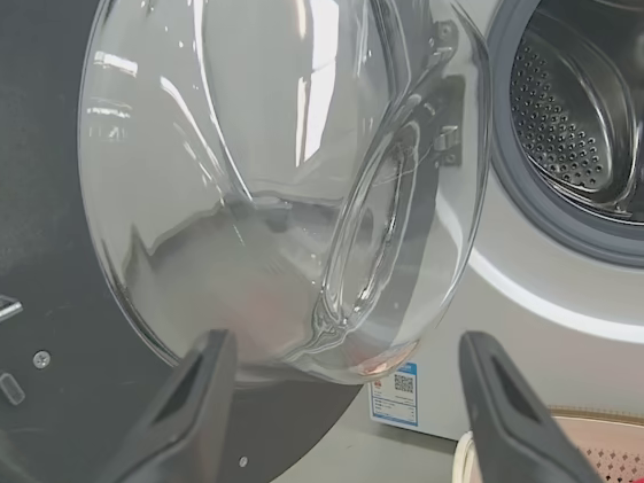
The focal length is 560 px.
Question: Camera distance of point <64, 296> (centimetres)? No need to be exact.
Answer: 19cm

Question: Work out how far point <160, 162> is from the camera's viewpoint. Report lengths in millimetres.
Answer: 196mm

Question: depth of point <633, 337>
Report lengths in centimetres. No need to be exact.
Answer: 48cm

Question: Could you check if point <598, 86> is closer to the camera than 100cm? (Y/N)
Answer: Y

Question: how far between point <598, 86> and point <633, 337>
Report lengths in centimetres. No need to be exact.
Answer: 22cm

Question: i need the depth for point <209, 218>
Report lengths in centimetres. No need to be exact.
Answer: 21cm

